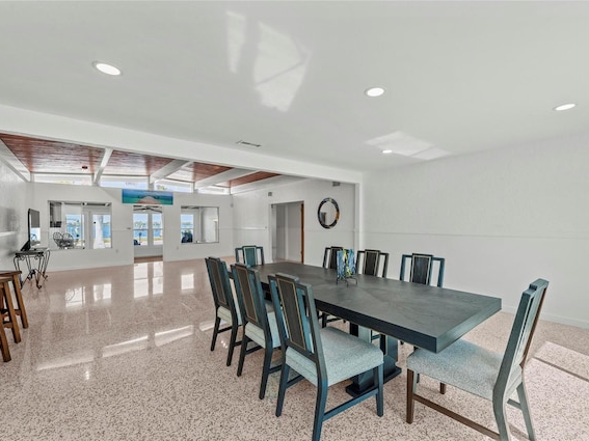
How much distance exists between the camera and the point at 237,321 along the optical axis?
2.70 metres

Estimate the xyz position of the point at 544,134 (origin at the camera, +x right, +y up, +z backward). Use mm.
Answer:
(3187, 1095, -3468)

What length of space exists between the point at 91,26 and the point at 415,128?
3037 millimetres

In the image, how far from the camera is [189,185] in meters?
10.5

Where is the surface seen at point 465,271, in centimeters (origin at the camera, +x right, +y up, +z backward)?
(283, -84, -454)

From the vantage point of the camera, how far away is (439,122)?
310cm

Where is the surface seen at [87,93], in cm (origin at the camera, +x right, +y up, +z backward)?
(-177, 109, -250)

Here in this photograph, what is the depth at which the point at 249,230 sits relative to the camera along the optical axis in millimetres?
10372

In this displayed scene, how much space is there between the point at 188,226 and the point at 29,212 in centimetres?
463

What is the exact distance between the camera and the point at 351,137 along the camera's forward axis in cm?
366

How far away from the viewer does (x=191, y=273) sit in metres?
7.62

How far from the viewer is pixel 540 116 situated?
2889 millimetres

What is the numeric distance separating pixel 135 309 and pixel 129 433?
9.74ft

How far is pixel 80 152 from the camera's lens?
559cm

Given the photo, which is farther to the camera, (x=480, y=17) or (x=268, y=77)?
(x=268, y=77)

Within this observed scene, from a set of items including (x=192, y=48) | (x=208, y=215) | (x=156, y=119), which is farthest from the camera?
(x=208, y=215)

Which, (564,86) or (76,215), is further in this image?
(76,215)

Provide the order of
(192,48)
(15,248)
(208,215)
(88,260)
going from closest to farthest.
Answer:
(192,48) → (15,248) → (88,260) → (208,215)

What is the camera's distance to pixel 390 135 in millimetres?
3537

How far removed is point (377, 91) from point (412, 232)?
3530 mm

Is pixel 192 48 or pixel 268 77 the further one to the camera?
pixel 268 77

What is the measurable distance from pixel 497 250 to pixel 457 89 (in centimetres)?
298

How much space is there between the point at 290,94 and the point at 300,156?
2239mm
